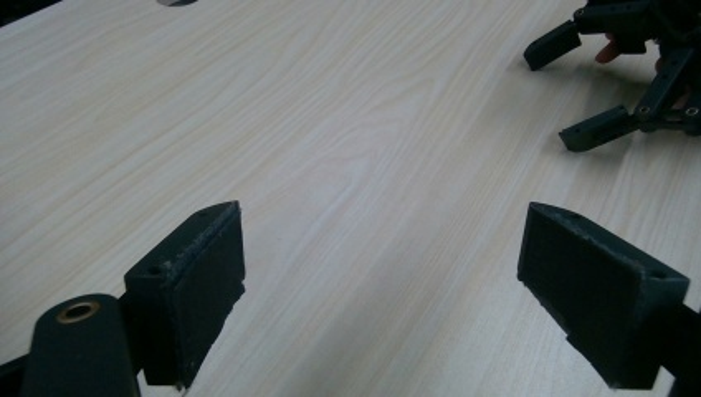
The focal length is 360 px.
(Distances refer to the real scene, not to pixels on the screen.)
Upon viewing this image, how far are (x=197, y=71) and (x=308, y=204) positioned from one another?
0.551ft

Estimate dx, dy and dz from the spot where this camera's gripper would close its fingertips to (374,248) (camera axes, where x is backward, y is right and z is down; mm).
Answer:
(-104, 5, 23)

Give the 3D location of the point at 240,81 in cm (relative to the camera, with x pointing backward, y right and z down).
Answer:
(-29.8, -9.2, -9.7)

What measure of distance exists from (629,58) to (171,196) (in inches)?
15.75

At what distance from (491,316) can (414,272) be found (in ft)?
0.157

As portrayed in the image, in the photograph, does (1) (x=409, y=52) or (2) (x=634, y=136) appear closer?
(2) (x=634, y=136)

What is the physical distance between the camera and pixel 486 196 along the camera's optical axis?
24.1cm

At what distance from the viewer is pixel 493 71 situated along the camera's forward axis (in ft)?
1.023

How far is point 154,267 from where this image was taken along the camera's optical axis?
0.065 meters

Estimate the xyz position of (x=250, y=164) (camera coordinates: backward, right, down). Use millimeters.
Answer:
(-251, -70, -24)

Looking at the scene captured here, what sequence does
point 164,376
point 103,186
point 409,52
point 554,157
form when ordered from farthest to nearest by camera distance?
point 409,52
point 554,157
point 103,186
point 164,376

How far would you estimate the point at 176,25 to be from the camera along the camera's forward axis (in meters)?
0.342

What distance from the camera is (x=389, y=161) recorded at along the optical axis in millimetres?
254

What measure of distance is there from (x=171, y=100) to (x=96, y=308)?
0.263 meters

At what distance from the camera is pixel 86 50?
0.320 metres

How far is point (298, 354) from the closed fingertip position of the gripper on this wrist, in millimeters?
108

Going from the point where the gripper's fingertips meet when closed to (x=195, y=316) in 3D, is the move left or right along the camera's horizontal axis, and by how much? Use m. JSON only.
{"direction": "left", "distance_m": 0.040}

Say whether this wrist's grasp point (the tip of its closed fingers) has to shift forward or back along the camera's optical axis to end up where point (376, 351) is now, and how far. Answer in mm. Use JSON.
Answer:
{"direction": "forward", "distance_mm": 73}

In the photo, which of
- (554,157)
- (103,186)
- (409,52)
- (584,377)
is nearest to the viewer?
(584,377)

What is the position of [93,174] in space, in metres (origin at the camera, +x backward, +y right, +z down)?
(-0.244, -0.177, -0.017)

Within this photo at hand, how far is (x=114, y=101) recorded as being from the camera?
0.284 metres

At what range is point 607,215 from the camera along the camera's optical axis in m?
0.233

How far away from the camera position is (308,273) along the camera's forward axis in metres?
0.208

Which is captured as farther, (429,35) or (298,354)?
(429,35)

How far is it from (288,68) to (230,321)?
0.697 feet

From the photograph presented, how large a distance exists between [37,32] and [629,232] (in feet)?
1.688

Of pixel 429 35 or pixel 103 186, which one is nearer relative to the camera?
pixel 103 186
